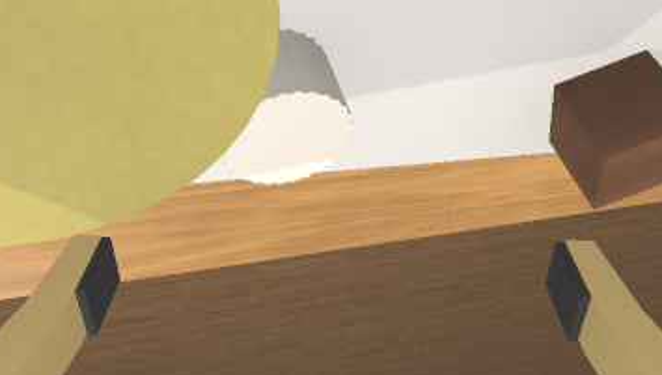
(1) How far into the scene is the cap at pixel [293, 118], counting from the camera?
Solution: 5.5 in from the camera.
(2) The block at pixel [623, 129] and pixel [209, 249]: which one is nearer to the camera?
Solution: The block at pixel [623, 129].
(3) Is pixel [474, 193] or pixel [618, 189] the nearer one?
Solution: Looks like pixel [618, 189].
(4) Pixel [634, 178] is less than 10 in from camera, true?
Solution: yes
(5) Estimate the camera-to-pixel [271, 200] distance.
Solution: 8.0 in, roughly.
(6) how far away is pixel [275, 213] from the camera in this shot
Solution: 8.3 in.
